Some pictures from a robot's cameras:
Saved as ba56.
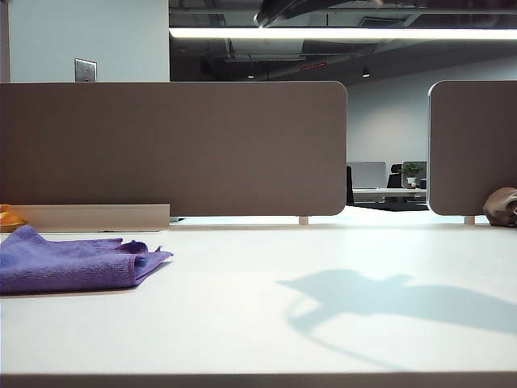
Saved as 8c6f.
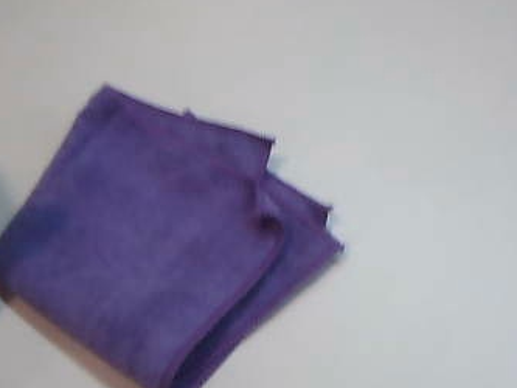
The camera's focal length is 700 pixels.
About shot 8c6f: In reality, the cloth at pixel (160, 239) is 17 cm wide.
